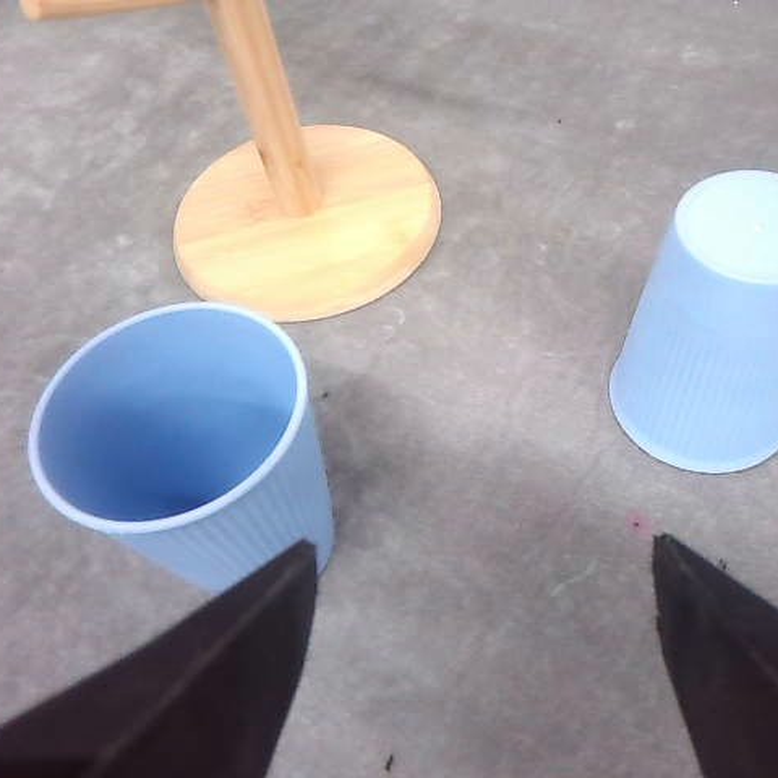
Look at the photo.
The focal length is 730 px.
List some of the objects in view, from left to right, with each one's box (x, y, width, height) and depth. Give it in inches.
wooden mug holder: [21, 0, 420, 321], 16.0 in
blue plastic cup: [29, 303, 305, 287], 11.2 in

